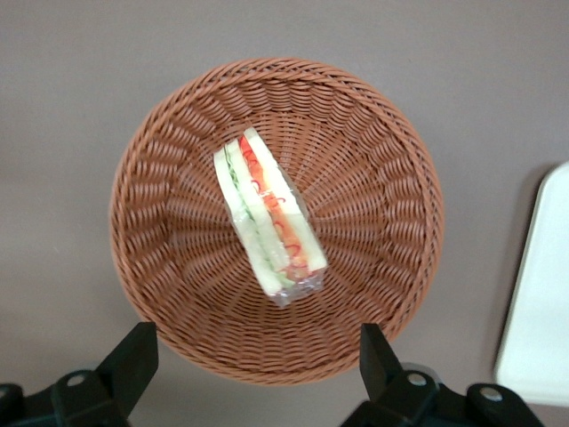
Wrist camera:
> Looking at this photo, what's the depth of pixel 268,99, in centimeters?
around 30.7 cm
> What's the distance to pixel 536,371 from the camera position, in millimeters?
around 387 mm
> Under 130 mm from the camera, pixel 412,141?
no
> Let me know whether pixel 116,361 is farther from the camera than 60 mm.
yes
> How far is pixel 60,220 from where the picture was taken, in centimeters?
around 35.0 cm
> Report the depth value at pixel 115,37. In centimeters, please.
around 32.3 cm
